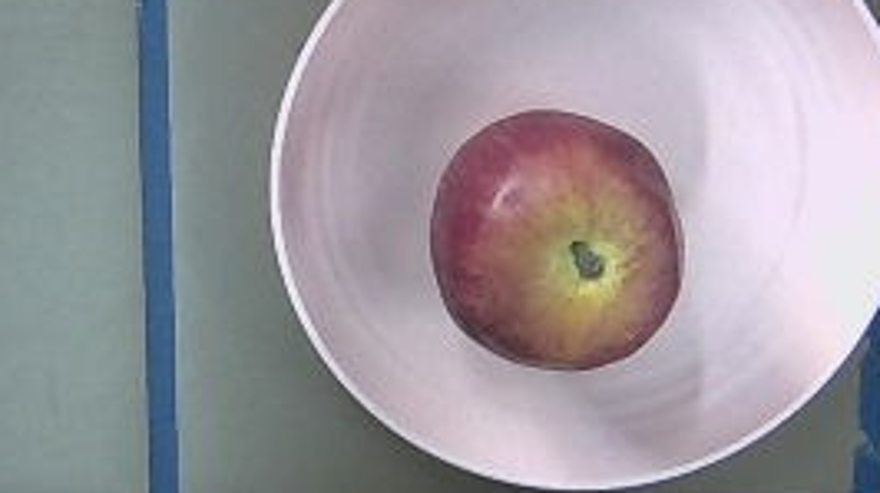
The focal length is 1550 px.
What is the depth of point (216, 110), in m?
0.50
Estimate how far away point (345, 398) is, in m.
0.52
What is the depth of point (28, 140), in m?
0.50
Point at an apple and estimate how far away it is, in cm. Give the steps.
Position in the image: (557, 216)
Edges: (555, 110), (555, 368)
Size in pixels = 368 - 110 = 258 px
True size ≈ 7.4 cm
Depth = focal length * true size / size in pixels = 1550 * 7.4 / 258 = 44.5 cm
